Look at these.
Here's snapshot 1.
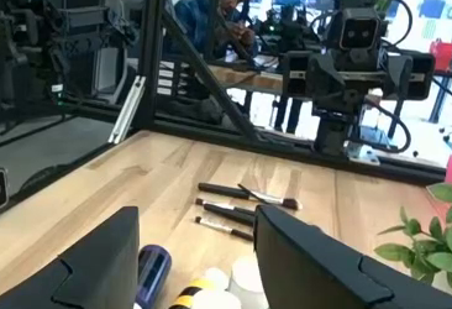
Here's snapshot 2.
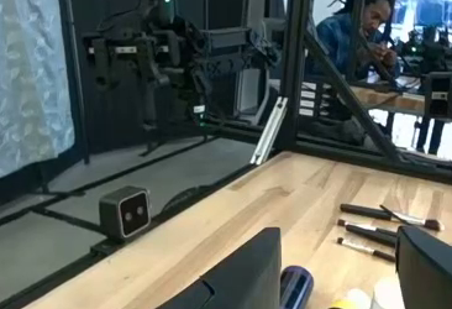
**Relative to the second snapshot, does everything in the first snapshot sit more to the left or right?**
Left.

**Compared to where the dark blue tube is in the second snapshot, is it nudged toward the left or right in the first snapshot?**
Left.

